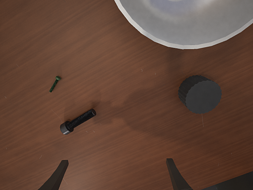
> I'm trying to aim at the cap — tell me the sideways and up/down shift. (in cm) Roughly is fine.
right by 9 cm, up by 3 cm
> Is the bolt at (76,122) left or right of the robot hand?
left
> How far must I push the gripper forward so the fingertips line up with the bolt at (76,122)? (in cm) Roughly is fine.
about 7 cm
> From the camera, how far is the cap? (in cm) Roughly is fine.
about 16 cm
